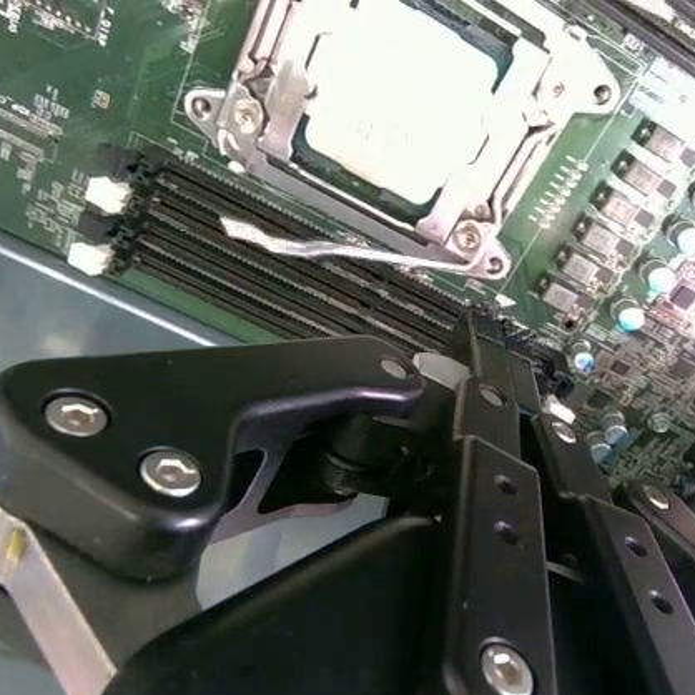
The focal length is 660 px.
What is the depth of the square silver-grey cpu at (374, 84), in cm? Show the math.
Actual size ≈ 4.8 cm
Opposite edges: (318, 45), (473, 152)
Apparent size = √((473 − 318)² + (152 − 45)²) = 188 px
Depth = focal length × actual size / apparent size = 660 × 4.8 / 188 = 16.9 cm
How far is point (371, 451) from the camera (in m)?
0.108
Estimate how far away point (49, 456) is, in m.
0.067
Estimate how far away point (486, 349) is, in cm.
14.2
